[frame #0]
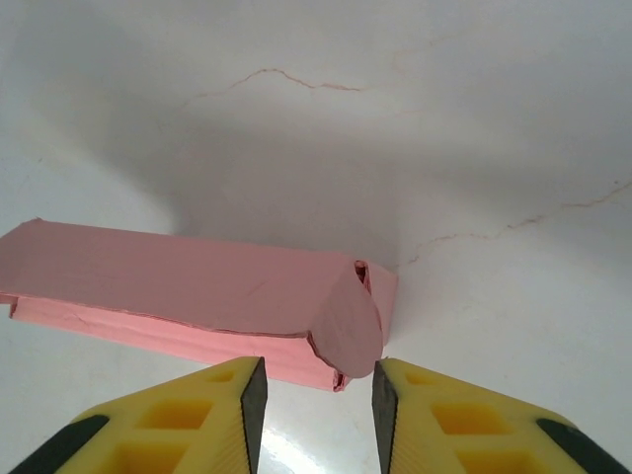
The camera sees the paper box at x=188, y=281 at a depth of 5.4 in.
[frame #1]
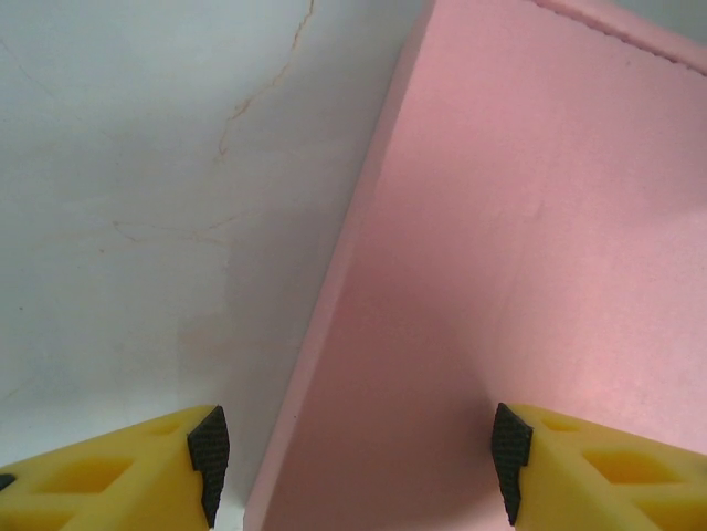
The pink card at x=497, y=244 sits 3.7 in from the camera.
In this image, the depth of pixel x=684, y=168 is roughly 3.9 in.
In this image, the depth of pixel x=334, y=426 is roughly 3.6 in.
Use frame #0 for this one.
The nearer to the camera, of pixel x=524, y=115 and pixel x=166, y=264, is pixel x=166, y=264.
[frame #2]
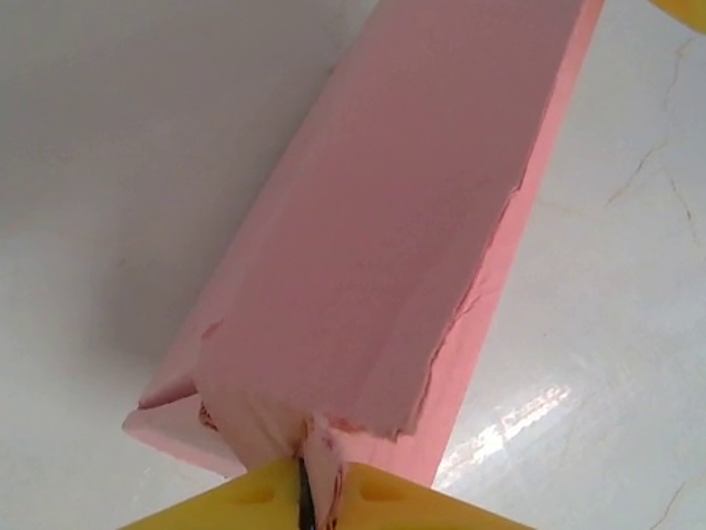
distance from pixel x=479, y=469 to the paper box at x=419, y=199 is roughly 7.5 in
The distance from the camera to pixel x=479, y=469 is 10.0 in.
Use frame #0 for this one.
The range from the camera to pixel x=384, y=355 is 8.5 in.
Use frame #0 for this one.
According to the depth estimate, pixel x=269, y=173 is 9.8 in from the camera.
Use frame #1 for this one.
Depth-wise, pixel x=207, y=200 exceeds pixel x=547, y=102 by 1.2 in.
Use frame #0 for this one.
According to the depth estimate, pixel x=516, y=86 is 8.3 in from the camera.
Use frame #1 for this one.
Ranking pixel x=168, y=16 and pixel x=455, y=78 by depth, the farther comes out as pixel x=168, y=16.
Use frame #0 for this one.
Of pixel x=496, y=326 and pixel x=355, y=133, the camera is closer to pixel x=496, y=326.
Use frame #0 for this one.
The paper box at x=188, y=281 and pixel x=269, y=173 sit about 5.0 in from each other.
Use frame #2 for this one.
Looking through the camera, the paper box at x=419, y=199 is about 3.7 in away.
